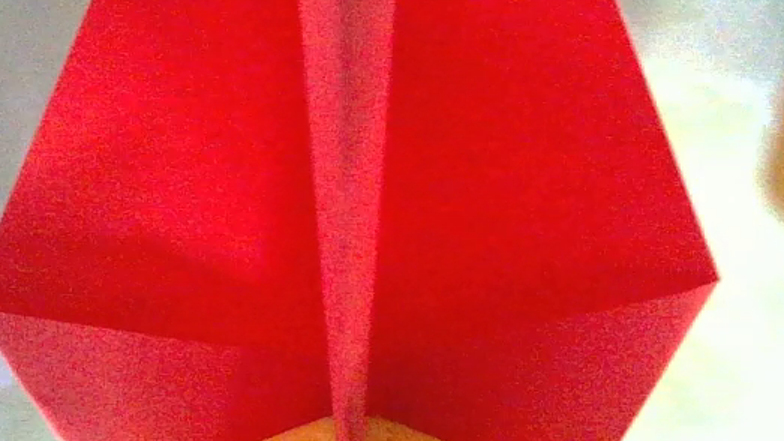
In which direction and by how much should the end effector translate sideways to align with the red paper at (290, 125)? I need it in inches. Around 0.4 inches left.
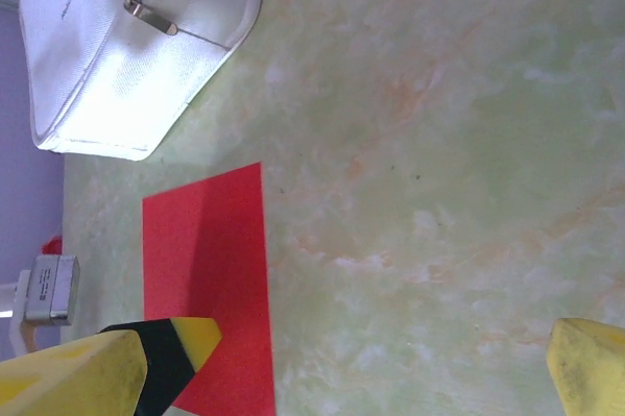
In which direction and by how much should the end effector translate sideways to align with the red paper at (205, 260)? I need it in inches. Around 4.5 inches left.
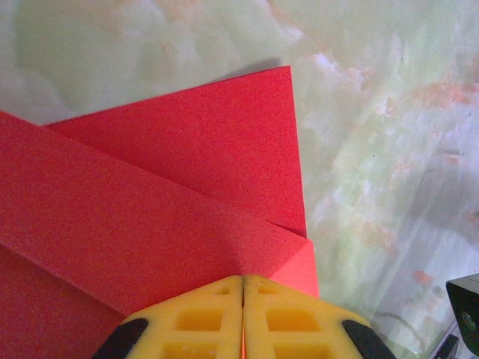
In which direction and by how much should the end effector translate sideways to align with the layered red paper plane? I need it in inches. Around 0.9 inches left.
